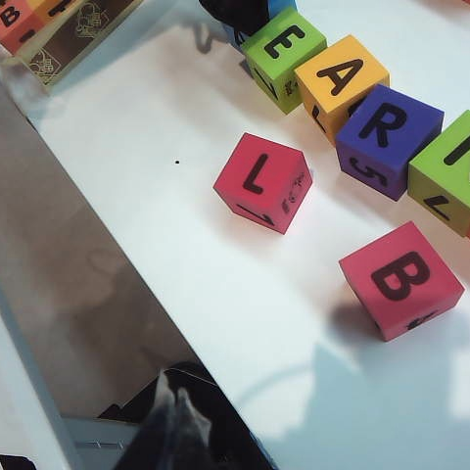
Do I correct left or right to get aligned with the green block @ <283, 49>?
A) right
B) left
A) right
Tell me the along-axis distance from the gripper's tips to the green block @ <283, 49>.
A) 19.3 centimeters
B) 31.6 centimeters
B) 31.6 centimeters
